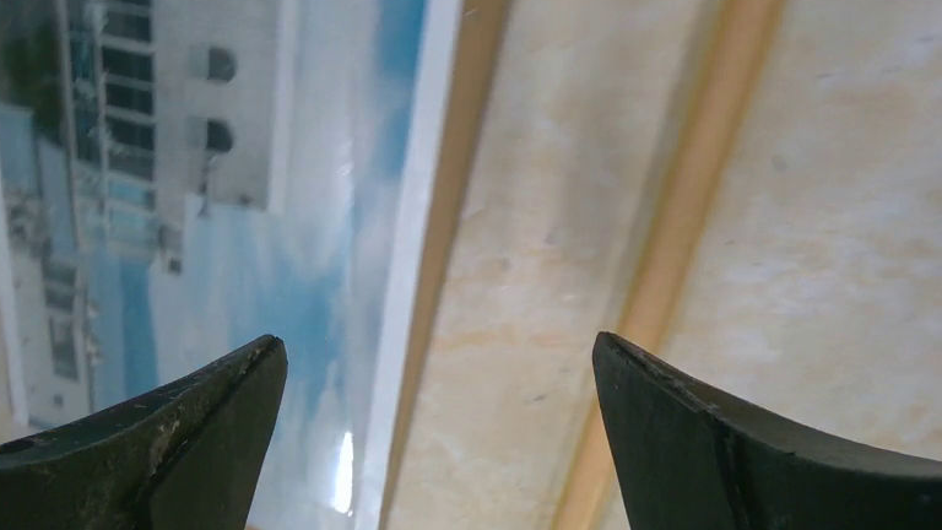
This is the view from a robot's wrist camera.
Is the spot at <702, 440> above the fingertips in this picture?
No.
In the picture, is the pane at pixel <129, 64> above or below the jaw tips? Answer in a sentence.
In the picture, the pane at pixel <129, 64> is above the jaw tips.
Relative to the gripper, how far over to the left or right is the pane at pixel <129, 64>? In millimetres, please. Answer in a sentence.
My estimate is 165 millimeters left.
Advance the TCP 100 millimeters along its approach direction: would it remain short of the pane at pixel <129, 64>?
Yes
